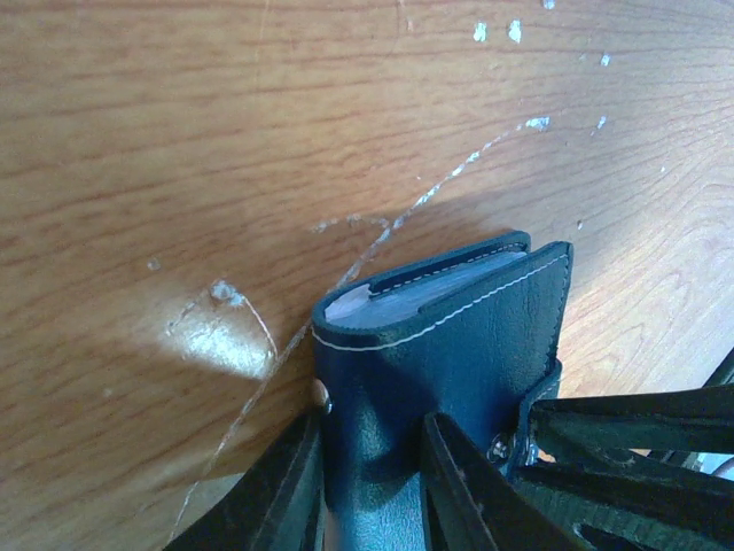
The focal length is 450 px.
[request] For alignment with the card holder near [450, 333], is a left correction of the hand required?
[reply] No.
